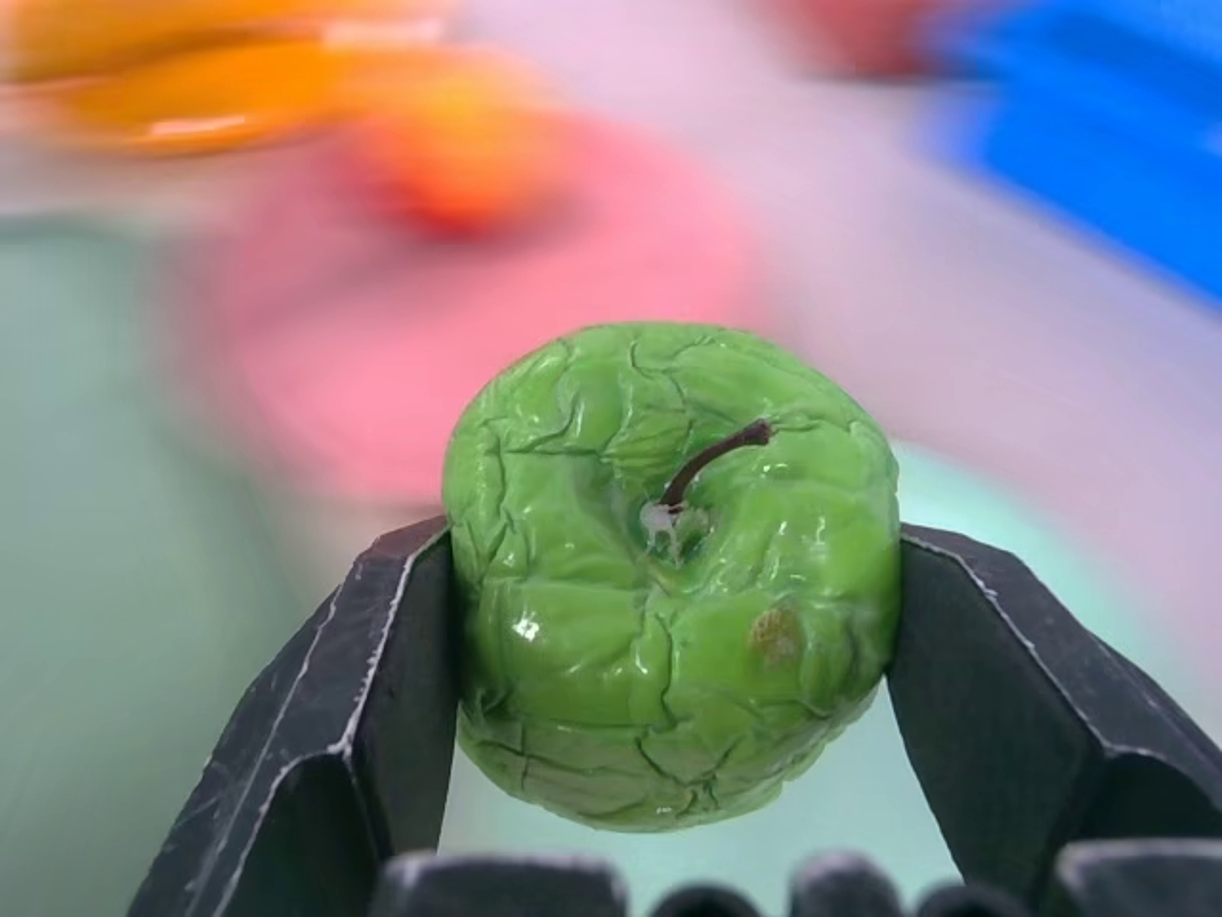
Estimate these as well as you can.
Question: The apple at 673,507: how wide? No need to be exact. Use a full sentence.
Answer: The apple at 673,507 is approximately 5 cm in width.

